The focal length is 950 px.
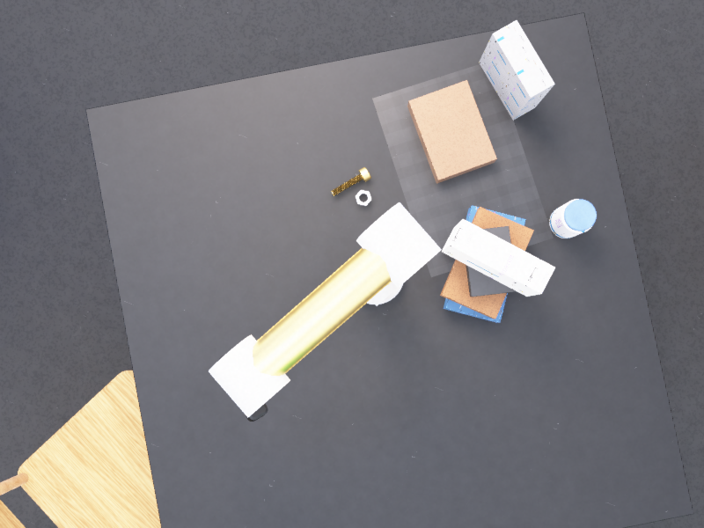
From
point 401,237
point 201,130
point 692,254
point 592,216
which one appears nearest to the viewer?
point 401,237

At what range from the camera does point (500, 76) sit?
2.063m

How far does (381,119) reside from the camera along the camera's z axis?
215.5 cm

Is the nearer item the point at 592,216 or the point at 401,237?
the point at 401,237

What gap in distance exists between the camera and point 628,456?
6.907ft

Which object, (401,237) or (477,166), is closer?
(401,237)

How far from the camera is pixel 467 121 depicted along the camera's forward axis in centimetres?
210.5

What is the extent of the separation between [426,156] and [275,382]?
0.765 meters

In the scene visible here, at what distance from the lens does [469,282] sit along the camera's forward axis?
200.6 centimetres

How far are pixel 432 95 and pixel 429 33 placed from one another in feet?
3.187

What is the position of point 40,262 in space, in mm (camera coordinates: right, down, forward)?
(-970, -4, 2960)

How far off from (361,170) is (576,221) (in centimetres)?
48.5

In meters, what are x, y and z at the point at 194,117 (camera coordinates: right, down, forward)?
(-0.359, -0.333, 2.156)

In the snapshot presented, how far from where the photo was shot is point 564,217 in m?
1.998

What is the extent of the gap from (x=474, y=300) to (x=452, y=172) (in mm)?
293

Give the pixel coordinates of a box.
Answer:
[451, 131]

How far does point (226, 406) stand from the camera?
211.2 centimetres

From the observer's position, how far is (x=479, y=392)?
2.114 meters
